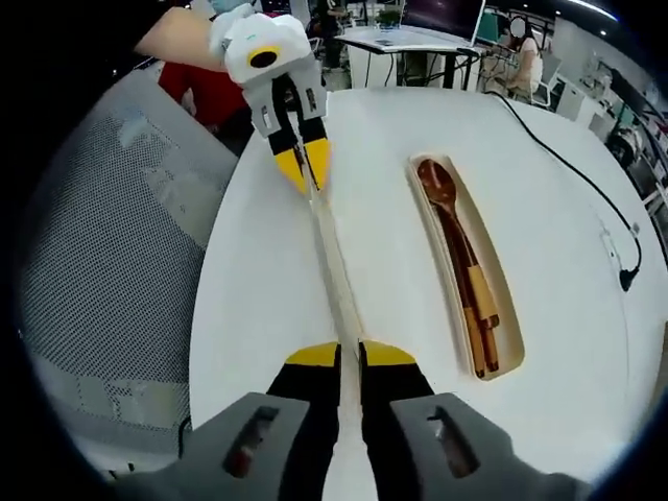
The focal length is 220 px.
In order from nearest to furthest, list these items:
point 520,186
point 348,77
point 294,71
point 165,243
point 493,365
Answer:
point 493,365 → point 294,71 → point 165,243 → point 520,186 → point 348,77

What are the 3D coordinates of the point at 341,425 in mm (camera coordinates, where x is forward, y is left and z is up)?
(128, 2, -138)

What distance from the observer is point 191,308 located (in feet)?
0.70

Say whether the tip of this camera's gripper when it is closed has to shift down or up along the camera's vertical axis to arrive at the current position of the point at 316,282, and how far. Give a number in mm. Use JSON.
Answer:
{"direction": "up", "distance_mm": 23}

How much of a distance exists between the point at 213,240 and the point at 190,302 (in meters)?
0.08

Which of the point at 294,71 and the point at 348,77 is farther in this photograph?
the point at 348,77

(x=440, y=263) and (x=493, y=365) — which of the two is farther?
(x=440, y=263)

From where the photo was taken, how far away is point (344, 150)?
28.7 cm

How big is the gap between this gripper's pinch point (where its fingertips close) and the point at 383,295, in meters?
0.06

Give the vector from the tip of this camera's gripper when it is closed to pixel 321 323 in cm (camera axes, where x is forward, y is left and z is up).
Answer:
(4.6, 3.0, -0.9)

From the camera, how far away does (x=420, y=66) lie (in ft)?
5.91

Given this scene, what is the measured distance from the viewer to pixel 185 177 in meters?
0.24

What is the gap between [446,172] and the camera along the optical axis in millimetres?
213

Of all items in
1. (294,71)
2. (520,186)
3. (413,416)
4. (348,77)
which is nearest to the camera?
(413,416)

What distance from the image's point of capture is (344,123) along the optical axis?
329 mm

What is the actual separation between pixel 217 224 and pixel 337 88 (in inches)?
106.46

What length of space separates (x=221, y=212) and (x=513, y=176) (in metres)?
0.40

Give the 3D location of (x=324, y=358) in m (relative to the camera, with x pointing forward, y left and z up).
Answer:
(0.089, 0.009, -0.050)

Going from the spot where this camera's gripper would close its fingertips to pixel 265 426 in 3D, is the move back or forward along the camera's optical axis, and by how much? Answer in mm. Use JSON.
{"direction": "back", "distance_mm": 83}

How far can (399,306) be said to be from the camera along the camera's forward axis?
6.81 inches

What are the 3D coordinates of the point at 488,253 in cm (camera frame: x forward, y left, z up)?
(16.4, -12.6, -0.7)

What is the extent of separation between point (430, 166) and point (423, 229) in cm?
7.2

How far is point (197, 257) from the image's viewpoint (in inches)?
9.60

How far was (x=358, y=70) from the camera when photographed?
1589 millimetres

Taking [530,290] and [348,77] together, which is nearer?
[530,290]

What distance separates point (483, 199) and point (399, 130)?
0.552 feet

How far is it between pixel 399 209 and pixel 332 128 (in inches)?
7.83
